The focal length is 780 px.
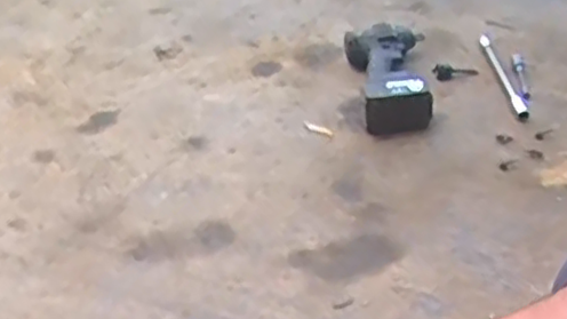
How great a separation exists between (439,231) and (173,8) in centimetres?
83.8

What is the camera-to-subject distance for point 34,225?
120.6 cm

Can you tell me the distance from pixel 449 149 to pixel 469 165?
5.1 centimetres

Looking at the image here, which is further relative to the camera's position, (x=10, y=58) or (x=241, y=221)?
(x=10, y=58)

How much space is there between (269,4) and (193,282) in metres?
0.779

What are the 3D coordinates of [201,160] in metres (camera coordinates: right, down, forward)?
(-0.133, 0.002, 1.296)

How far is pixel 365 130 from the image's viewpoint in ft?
4.260

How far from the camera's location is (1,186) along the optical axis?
50.27 inches

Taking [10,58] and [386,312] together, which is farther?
[10,58]

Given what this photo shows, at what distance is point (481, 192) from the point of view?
1.169 meters

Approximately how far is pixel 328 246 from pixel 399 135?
0.267 meters

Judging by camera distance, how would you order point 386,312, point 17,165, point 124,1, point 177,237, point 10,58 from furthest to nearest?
point 124,1 > point 10,58 > point 17,165 > point 177,237 > point 386,312

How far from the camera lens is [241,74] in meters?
1.473

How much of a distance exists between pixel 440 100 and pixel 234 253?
0.471 metres

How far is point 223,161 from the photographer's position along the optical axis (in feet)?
4.226

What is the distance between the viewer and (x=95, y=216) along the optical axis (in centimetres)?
121.4

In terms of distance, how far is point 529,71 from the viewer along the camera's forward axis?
1386mm

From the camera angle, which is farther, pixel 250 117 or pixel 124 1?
pixel 124 1

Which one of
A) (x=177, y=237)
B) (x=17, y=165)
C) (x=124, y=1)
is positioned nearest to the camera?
(x=177, y=237)

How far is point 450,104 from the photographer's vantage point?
1336 millimetres

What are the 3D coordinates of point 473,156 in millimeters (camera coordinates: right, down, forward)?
(305, -6, 1230)

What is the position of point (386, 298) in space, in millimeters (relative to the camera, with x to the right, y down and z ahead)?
(138, 187, 1032)

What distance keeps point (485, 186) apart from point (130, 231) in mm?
538
